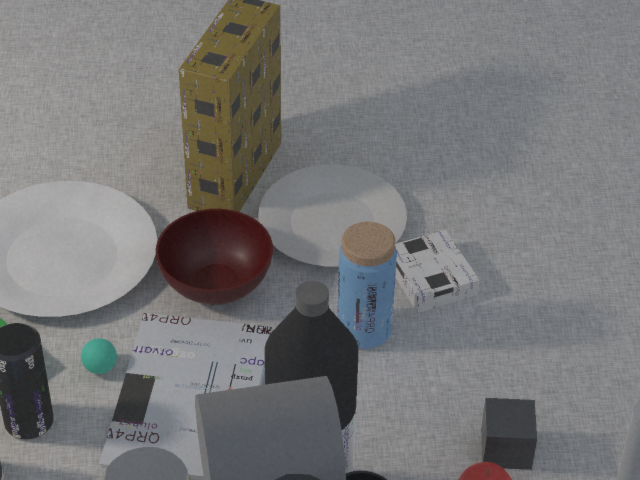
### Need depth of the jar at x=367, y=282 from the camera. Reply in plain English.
The depth at the jar at x=367, y=282 is 1.70 m.

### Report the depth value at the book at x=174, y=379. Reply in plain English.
The distance between the camera and the book at x=174, y=379 comes out to 1.73 m.

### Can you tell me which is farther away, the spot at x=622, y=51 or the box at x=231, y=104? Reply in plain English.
Of the spot at x=622, y=51 and the box at x=231, y=104, the one sitting further away is the spot at x=622, y=51.

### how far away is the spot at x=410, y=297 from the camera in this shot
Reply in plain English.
The spot at x=410, y=297 sits 1.83 m from the camera.

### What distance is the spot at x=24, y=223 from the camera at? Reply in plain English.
Along the camera's viewing axis, the spot at x=24, y=223 is 1.91 m out.

